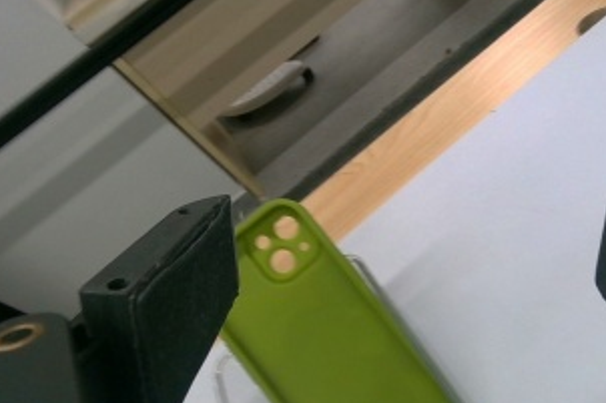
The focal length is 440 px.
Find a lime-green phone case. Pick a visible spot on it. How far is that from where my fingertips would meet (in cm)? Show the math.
Where the fingertips would meet: at (410, 215), depth ≈ 11.2 cm
Lime-green phone case: at (312, 333), depth ≈ 22.9 cm
Ahead = object depth − fingertip depth = 22.9 − 11.2 = 11.7 cm
Right of the fingertips ≈ -4.1 cm
Down from the fingertips ≈ 7.0 cm
Distance = √(ahead² + right² + down²) = √(11.7² + (-4.1)² + 7.0²) = 14.2 cm
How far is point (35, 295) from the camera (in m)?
1.281
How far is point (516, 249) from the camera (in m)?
0.277
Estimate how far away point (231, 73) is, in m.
1.276
